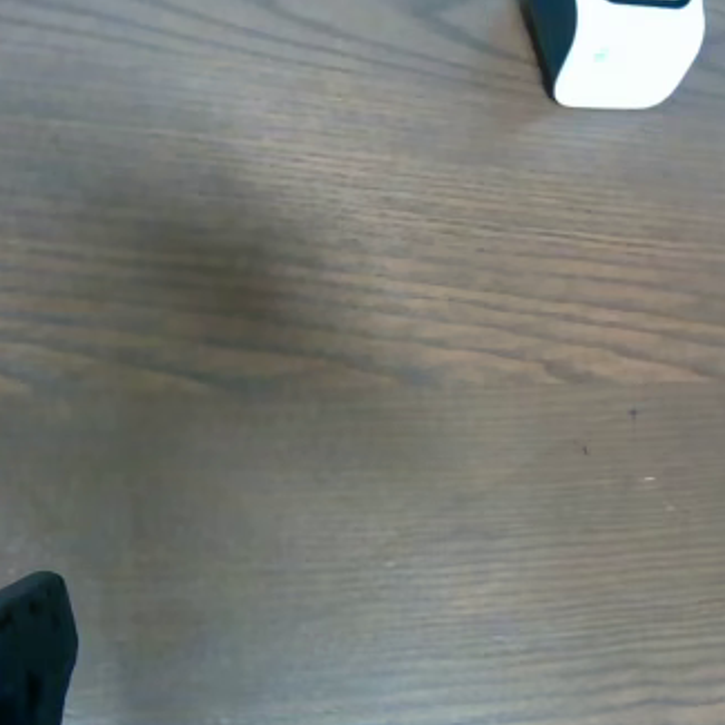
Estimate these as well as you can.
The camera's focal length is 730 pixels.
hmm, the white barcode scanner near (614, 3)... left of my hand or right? right
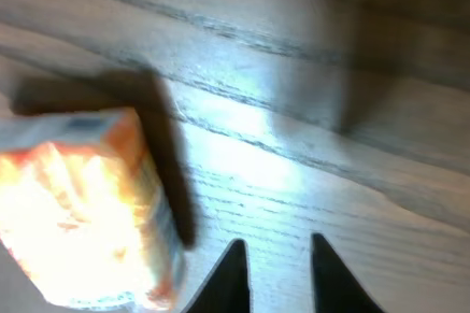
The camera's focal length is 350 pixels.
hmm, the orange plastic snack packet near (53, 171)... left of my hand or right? left
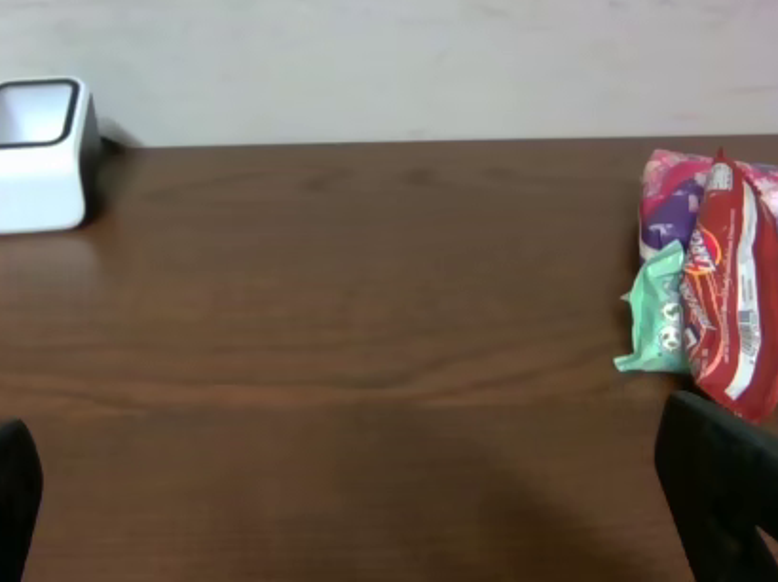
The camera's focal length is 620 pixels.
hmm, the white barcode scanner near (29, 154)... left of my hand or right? left
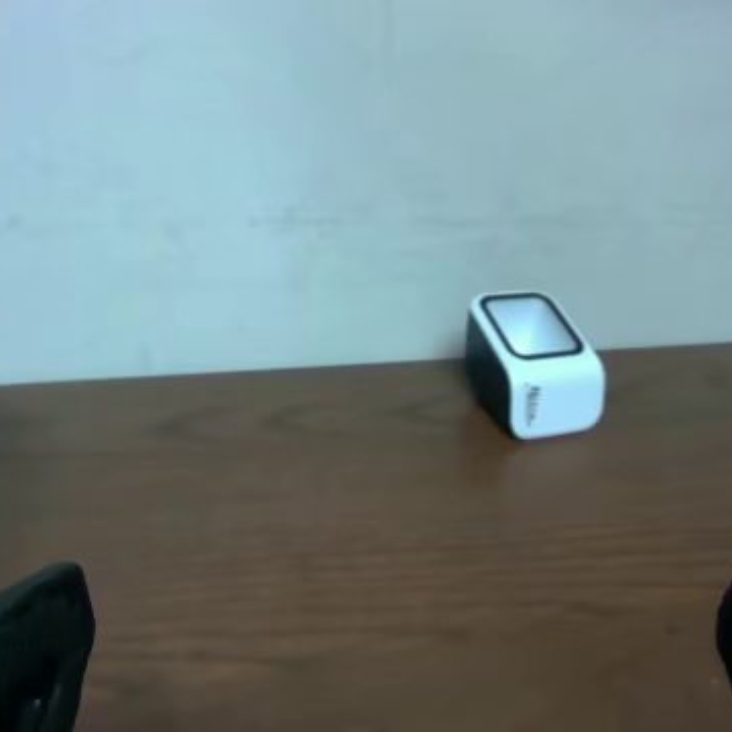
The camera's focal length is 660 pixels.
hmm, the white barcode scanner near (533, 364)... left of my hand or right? right
